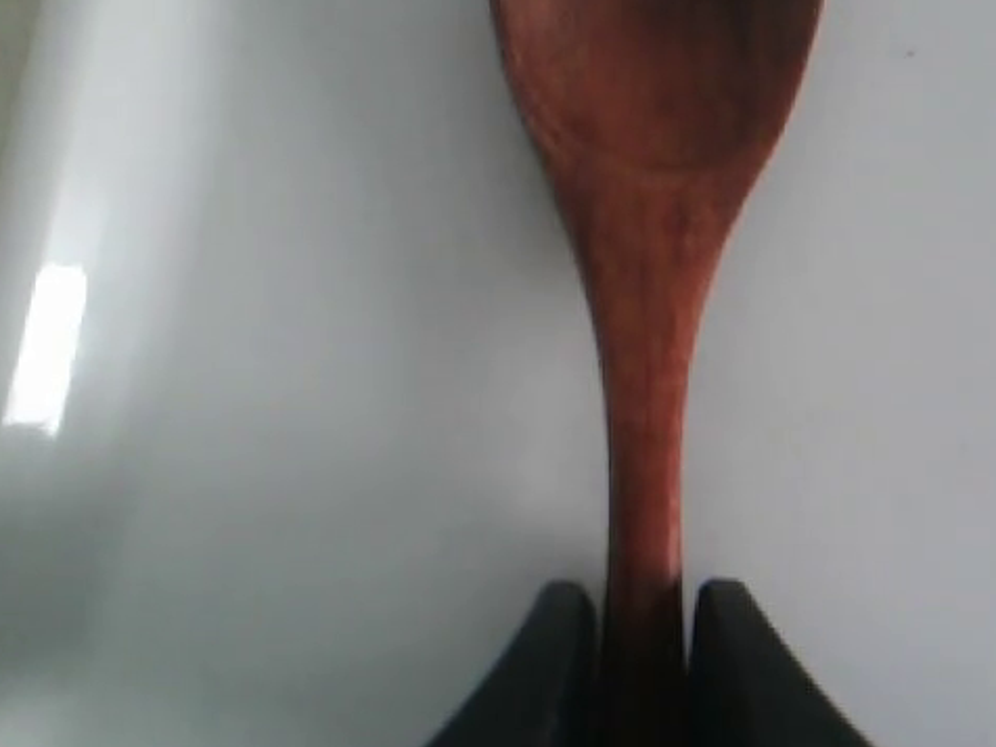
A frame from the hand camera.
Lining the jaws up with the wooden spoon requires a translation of 0 centimeters to the right and 7 centimeters up.
